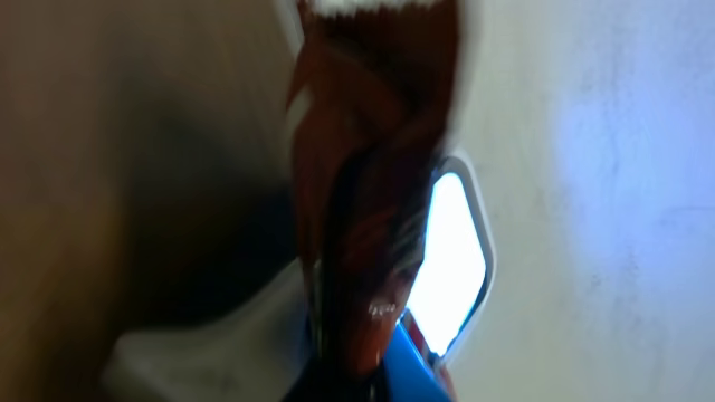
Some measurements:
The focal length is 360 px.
the surface at column 620, row 114 depth estimate (inches): 6
distance camera to the surface at column 644, row 38 (inches): 5
the surface at column 644, row 38 to the surface at column 604, row 165 straight line (inches): 2
the surface at column 165, row 154 to the surface at column 620, row 114 dist (inches): 7
the surface at column 604, row 165 distance from lens (inches): 6
